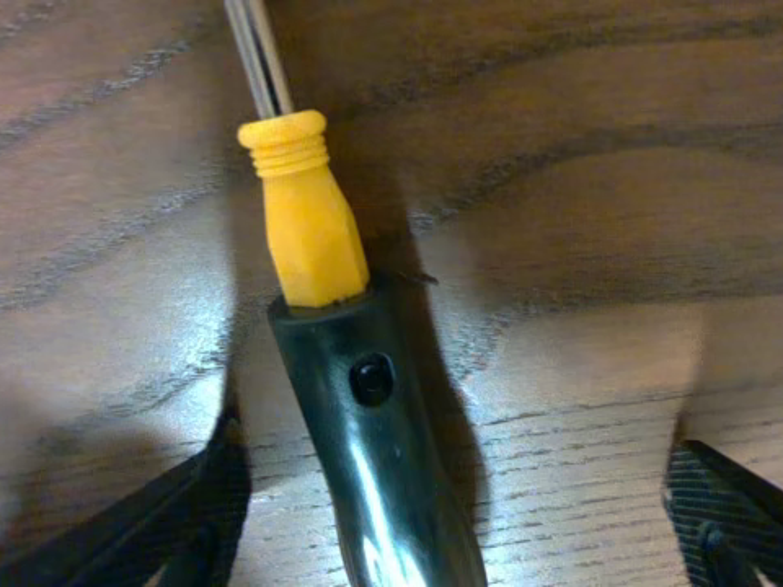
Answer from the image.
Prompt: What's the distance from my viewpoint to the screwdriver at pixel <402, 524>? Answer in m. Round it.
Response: 0.08 m

